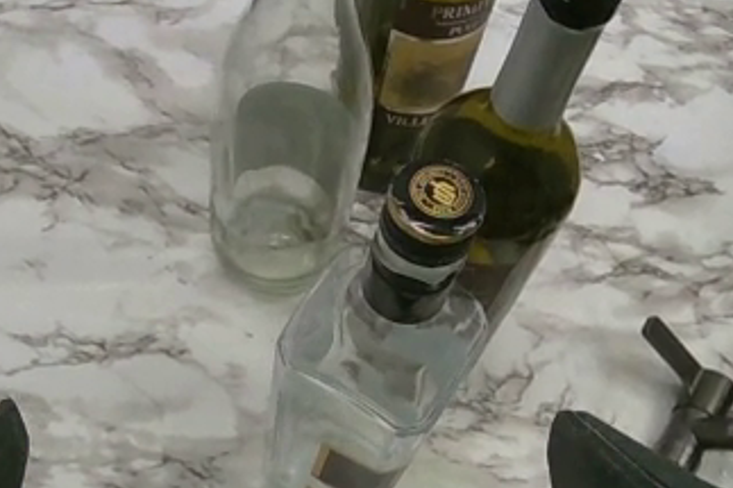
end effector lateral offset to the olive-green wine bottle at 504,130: 77 mm right
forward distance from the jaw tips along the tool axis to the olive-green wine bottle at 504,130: 200 mm
